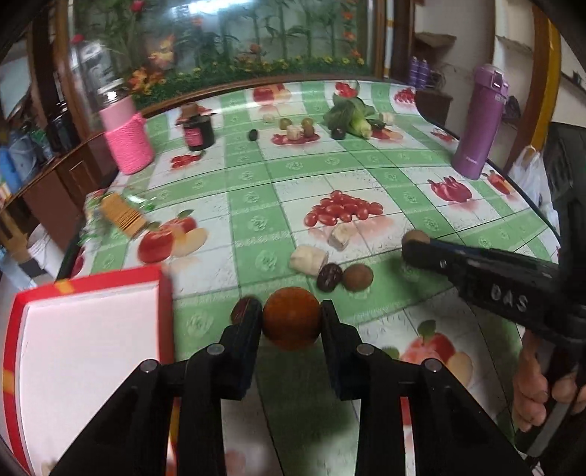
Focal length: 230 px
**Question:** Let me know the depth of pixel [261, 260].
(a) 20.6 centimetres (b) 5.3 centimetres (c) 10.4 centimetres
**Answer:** (a) 20.6 centimetres

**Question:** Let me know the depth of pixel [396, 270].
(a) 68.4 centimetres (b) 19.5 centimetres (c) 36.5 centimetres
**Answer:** (b) 19.5 centimetres

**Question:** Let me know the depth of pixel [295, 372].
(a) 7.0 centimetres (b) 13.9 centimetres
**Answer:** (b) 13.9 centimetres

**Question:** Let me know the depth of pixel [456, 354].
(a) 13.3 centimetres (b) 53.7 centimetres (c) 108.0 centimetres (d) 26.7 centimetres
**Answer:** (a) 13.3 centimetres

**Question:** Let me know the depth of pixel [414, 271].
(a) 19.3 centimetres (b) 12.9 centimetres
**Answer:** (a) 19.3 centimetres

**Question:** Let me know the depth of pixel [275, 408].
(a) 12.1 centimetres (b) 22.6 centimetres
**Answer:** (a) 12.1 centimetres

